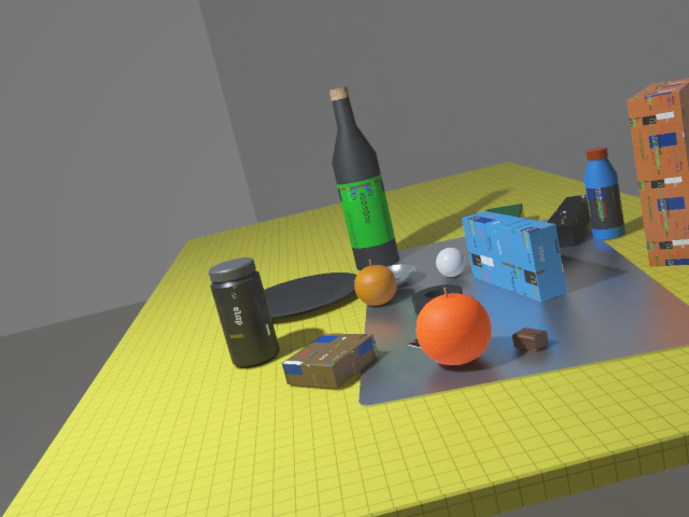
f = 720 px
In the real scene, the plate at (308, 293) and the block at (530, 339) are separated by 48.2 cm, point to point.
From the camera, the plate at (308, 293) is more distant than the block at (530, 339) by 41.2 cm.
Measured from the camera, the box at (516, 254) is 89.6 cm away.
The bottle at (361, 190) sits 117.2 cm from the camera.
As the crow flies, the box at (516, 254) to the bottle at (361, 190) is 34.9 cm.
